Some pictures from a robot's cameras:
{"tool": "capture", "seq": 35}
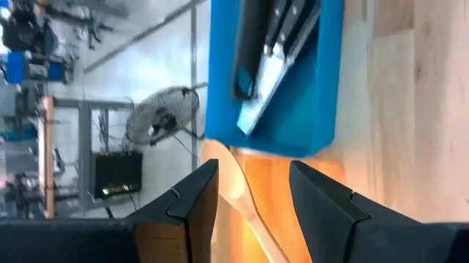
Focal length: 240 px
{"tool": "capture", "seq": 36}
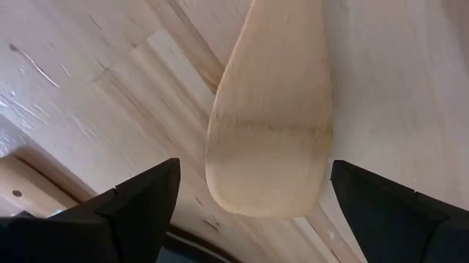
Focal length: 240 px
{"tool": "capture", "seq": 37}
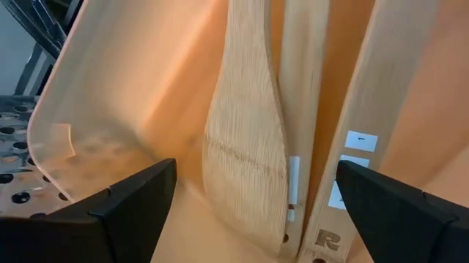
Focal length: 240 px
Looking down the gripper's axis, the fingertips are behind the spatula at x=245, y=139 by one inch.
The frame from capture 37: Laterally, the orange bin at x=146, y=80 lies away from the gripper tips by three inches to the left.
